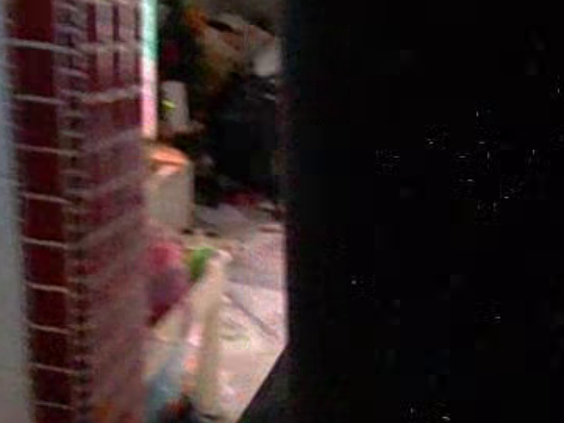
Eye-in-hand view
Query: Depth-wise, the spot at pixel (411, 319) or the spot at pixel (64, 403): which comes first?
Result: the spot at pixel (411, 319)
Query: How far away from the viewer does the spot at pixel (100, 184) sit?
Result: 665 millimeters
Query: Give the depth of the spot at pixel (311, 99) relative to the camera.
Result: 59 millimeters
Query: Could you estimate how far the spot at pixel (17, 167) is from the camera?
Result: 629 millimeters
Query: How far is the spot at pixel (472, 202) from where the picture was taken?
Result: 59 millimeters
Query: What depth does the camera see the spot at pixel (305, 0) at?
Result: 58 millimeters
